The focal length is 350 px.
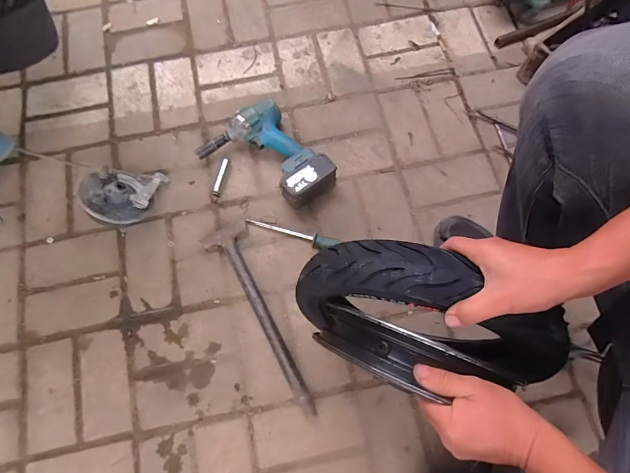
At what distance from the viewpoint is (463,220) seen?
2.229 ft

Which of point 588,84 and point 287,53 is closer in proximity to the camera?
point 588,84

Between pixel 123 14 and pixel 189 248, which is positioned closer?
pixel 189 248

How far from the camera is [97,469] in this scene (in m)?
0.606

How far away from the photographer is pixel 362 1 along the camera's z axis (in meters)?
0.856

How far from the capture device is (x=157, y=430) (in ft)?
2.041

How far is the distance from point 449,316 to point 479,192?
47.5 cm

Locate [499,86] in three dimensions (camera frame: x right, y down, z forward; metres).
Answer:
(0.424, -0.345, 0.813)

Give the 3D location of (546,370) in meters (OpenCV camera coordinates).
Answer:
(0.280, 0.162, 0.426)

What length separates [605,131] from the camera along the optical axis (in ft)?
1.052

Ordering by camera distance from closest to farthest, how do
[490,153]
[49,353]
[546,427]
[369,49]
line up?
[546,427] < [49,353] < [490,153] < [369,49]

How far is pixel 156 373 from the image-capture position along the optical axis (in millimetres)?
646

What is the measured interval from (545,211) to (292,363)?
0.457 m

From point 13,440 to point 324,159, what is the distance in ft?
2.451

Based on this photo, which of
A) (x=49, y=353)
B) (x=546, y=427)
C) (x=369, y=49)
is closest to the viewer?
(x=546, y=427)

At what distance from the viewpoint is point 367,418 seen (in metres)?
0.622

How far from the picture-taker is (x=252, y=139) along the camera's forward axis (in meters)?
0.739

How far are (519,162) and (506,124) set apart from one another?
42.2cm

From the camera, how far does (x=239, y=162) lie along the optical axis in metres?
0.759

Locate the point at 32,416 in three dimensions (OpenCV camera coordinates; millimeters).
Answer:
(-503, 321, 629)

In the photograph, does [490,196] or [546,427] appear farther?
[490,196]

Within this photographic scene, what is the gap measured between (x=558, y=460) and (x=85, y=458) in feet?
2.316

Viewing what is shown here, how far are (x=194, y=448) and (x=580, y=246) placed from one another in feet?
2.117
